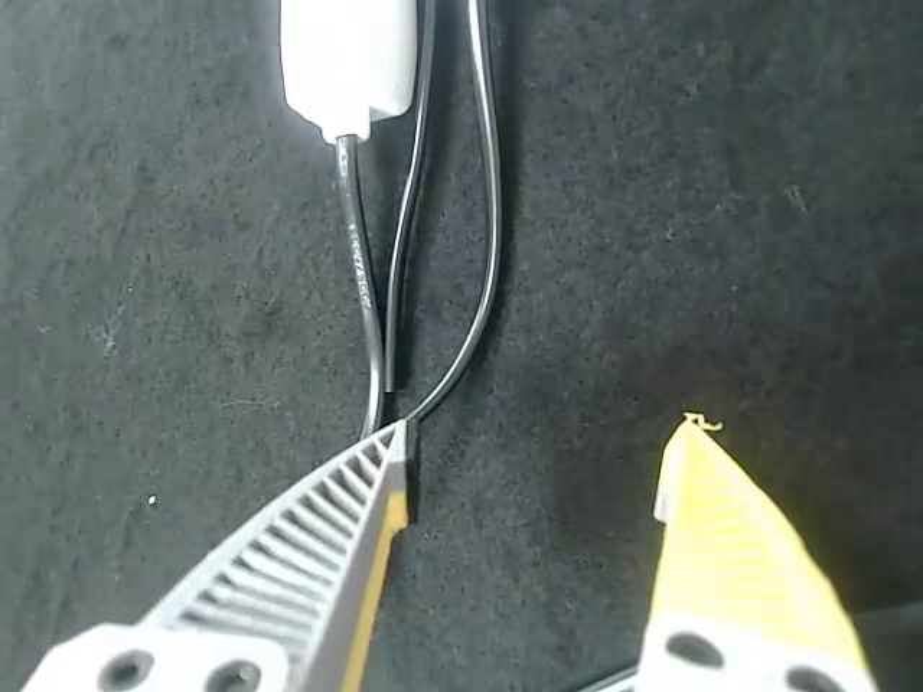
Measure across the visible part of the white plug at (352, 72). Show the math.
Physical span ~ 3.2 cm
Endpoints: (283, 72), (414, 72)
Apparent span = 414 - 283 = 131 px
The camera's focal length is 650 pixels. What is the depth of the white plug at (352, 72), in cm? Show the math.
Distance = focal length * physical span / apparent span = 650 * 3.2 / 131 = 15.9 cm
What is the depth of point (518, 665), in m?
0.140
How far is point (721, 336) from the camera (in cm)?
13.0
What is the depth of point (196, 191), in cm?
19.2
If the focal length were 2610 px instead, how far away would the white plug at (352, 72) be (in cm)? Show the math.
Distance = focal length * physical span / apparent span = 2610 * 3.2 / 131 = 63.8 cm
